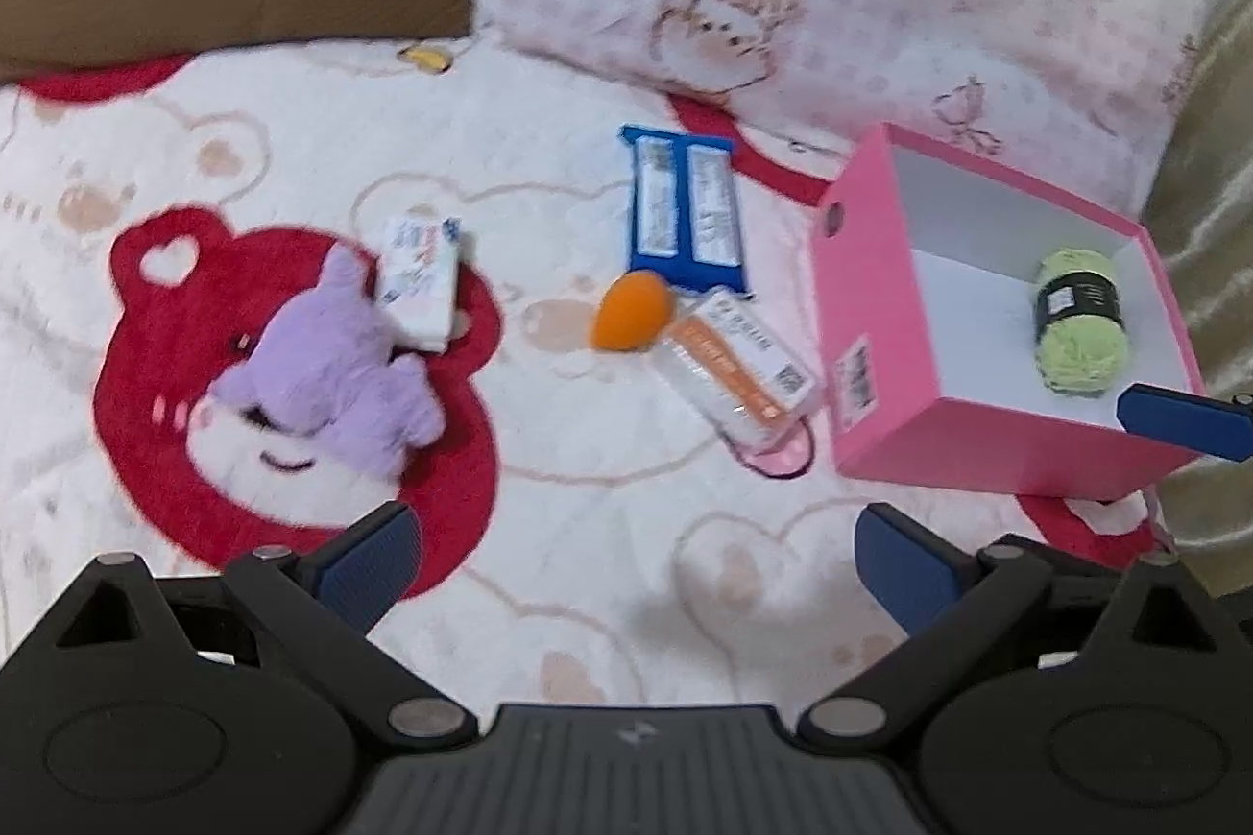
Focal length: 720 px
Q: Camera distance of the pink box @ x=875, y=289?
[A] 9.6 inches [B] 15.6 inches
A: B
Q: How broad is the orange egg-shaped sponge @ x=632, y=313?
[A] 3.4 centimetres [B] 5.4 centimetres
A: B
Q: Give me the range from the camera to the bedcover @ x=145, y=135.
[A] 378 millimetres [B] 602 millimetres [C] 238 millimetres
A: A
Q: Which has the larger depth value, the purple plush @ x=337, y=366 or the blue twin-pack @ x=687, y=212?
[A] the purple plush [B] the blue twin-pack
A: B
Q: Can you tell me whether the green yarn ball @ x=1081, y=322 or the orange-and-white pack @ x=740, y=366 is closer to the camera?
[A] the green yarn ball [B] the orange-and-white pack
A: B
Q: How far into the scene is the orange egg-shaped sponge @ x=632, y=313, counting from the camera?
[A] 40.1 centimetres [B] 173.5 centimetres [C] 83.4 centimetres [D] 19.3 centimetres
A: A
